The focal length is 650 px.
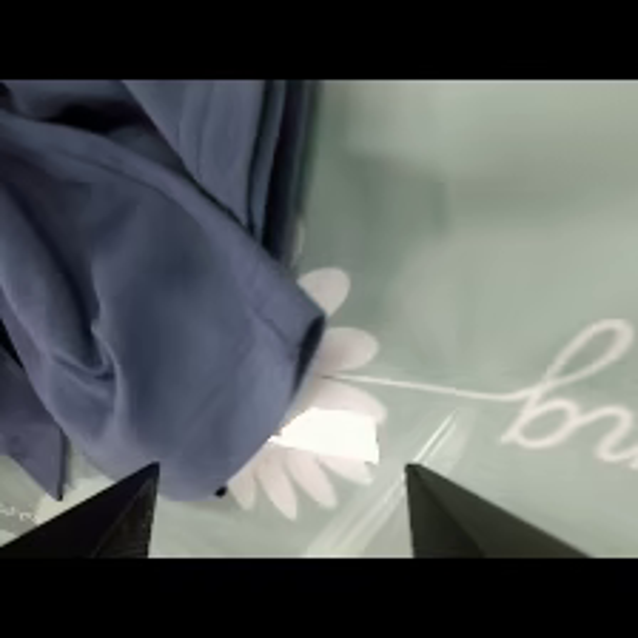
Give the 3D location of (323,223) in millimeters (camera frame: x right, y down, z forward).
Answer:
(14, -39, 193)

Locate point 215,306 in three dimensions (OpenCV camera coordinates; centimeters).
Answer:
(-2.0, -1.6, 21.4)

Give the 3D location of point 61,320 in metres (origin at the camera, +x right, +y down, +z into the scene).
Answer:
(-0.079, -0.013, 0.240)

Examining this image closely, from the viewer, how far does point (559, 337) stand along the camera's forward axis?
0.168m

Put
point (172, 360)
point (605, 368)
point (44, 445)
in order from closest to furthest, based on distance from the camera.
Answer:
point (605, 368), point (172, 360), point (44, 445)

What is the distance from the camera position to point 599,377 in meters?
0.166

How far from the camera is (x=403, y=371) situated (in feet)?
0.656

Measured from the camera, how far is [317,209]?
192 millimetres

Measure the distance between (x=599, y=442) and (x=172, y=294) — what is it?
0.446 feet

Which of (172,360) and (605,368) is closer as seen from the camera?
(605,368)

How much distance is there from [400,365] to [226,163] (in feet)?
0.259

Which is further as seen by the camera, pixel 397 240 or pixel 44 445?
pixel 44 445

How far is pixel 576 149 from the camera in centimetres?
14.7

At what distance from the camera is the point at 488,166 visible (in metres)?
0.159

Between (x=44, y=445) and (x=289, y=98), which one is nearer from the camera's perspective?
(x=289, y=98)

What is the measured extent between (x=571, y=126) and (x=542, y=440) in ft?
0.276

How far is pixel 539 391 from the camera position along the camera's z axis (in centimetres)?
17.7

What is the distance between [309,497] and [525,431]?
0.093m

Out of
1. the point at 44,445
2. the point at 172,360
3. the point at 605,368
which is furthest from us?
the point at 44,445

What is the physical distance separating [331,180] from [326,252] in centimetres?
2.2

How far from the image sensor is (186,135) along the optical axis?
18.5cm

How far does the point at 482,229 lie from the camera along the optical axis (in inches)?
6.56

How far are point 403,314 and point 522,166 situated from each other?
0.175 feet
